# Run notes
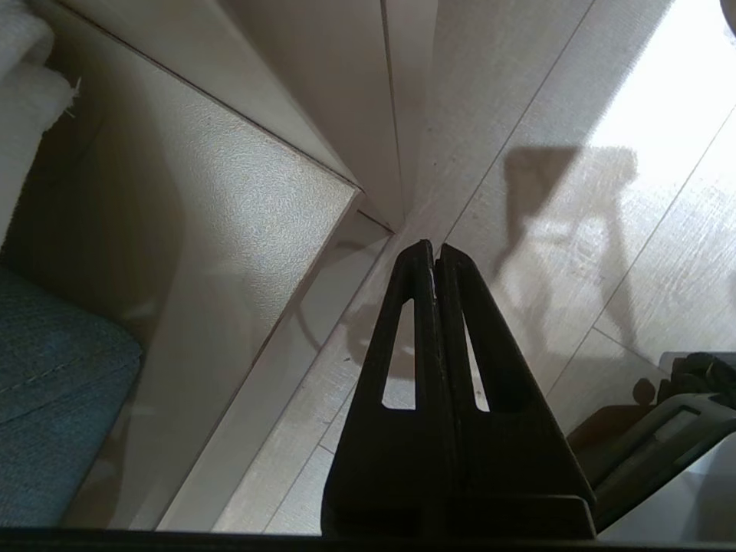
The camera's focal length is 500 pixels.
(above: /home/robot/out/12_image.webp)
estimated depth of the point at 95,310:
150 mm
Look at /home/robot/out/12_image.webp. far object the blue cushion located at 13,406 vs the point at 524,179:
The point at 524,179
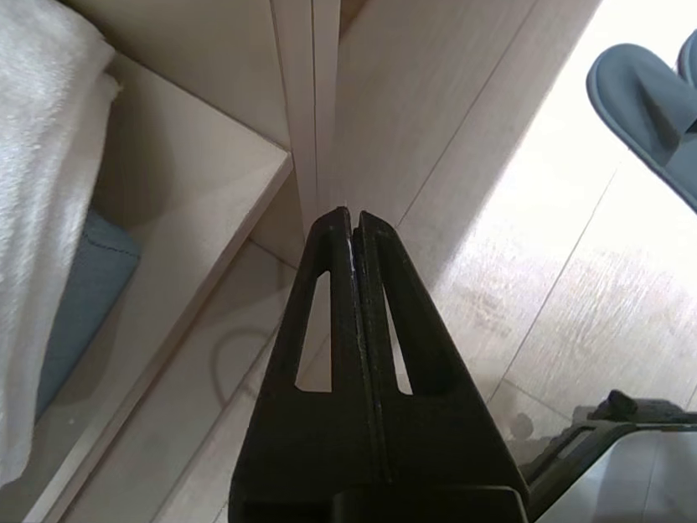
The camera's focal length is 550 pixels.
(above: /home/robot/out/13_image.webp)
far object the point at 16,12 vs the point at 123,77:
The point at 123,77
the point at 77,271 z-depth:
177 mm
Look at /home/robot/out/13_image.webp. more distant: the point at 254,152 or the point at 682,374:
The point at 682,374
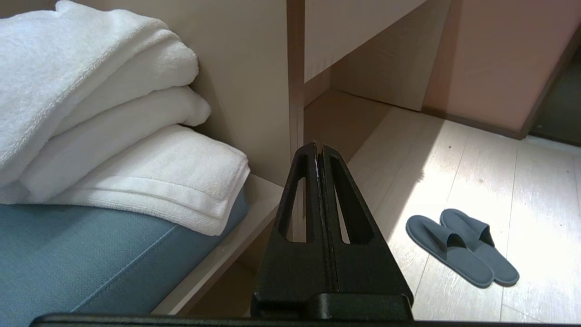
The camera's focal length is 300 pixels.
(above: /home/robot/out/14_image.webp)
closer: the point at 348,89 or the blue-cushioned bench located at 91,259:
The blue-cushioned bench located at 91,259
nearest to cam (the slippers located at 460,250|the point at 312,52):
The point at 312,52
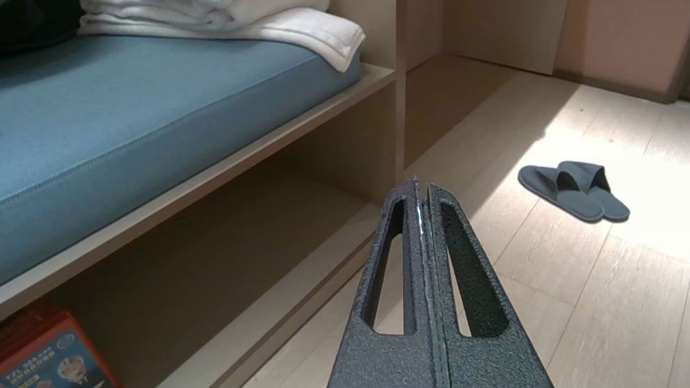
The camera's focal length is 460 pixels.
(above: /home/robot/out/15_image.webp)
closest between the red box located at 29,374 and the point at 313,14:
The red box located at 29,374
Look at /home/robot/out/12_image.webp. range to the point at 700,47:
526 mm
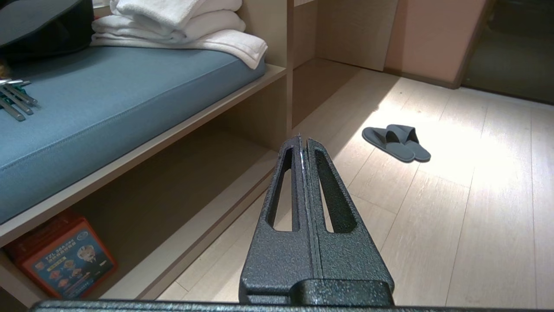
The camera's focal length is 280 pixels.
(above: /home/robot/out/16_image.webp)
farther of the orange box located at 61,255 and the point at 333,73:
The point at 333,73
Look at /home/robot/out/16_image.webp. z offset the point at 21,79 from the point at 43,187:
140 mm
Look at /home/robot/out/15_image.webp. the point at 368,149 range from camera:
1055 mm
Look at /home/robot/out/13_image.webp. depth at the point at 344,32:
708 mm
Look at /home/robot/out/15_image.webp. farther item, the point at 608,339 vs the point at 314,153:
The point at 314,153
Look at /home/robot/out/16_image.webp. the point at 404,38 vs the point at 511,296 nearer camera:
The point at 511,296
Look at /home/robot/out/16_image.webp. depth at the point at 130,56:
695 mm
